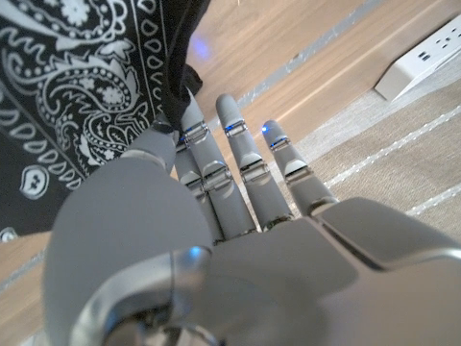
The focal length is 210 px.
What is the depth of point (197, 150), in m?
0.130
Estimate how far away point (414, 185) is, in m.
0.383
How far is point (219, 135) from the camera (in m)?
0.249
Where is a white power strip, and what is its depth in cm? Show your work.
Location: (434, 48)
Edges: (419, 44), (436, 68)
Size in pixels = sqrt((436 - 419)^2 + (68 - 44)^2) = 29 px
Physical size ≈ 5.0 cm
Distance from the camera = focal length * physical size / size in pixels = 210 * 5.0 / 29 = 36.2 cm
